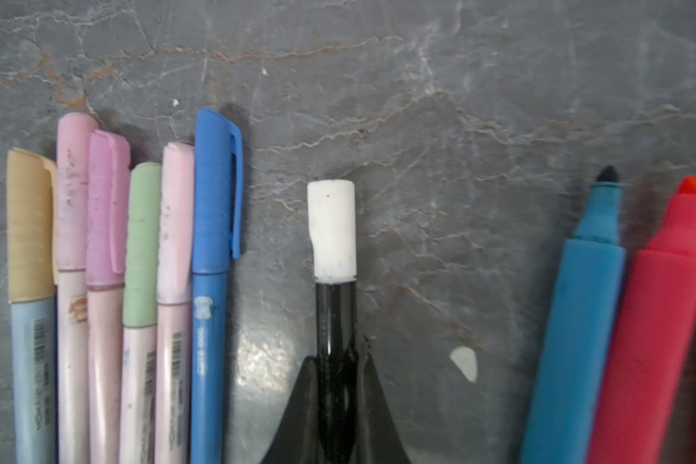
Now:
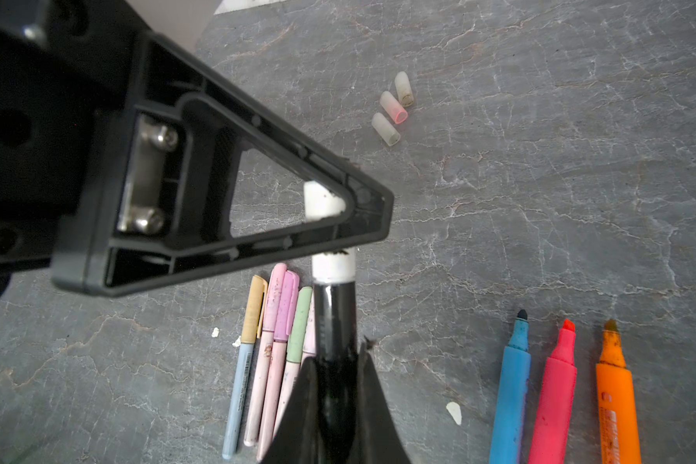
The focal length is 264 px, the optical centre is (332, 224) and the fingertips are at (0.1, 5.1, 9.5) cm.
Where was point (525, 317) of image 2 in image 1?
[615, 180]
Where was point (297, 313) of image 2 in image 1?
[132, 223]
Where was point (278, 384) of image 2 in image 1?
[114, 374]
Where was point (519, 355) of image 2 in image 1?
[601, 253]
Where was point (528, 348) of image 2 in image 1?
[619, 238]
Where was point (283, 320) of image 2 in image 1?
[100, 244]
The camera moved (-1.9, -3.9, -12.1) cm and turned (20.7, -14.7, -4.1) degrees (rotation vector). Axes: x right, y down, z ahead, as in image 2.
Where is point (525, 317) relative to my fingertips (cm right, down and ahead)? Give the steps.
Match in image 1: (615, 180)
Lens distortion: small
Corrected for the turn = (615, 180) rotated by (-20.7, 14.7, 4.1) degrees = (832, 312)
Disparity in x = 832 − 525 = 307 px
Pixels from centre = 832 − 332 = 500 px
Depth = (focal length × move right − pixels from centre × move ahead) ÷ disparity = (264 × (-1.9) − 500 × (-12.1)) ÷ 307 = (-501.6 − (-6050)) ÷ 307 = 5548.4 ÷ 307 = 18.1 cm
Right of the camera ≈ 13.2 cm
Down from the camera ≈ 6.0 cm
Offset = (right, down, depth) − fingertips = (13.2, 6.0, 18.1) − (0.1, 5.1, 9.5) = (13.1, 0.9, 8.6) cm
Between the fingers? no
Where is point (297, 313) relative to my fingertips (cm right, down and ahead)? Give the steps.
Match in image 1: (132, 223)
Lens distortion: small
Corrected for the turn = (132, 223) rotated by (-20.7, 14.7, 4.1) degrees = (213, 305)
Disparity in x = 213 − 297 = -84 px
Pixels from centre = 213 − 332 = -119 px
Depth = (focal length × move right − pixels from centre × move ahead) ÷ disparity = (264 × (-1.9) − (-119) × (-12.1)) ÷ (-84) = (-501.6 − 1439.9) ÷ (-84) = -1941.5 ÷ (-84) = 23.1 cm
Right of the camera ≈ -3.0 cm
Down from the camera ≈ 7.2 cm
Offset = (right, down, depth) − fingertips = (-3.0, 7.2, 23.1) − (0.1, 5.1, 9.5) = (-3.1, 2.1, 13.6) cm
Between the fingers? no
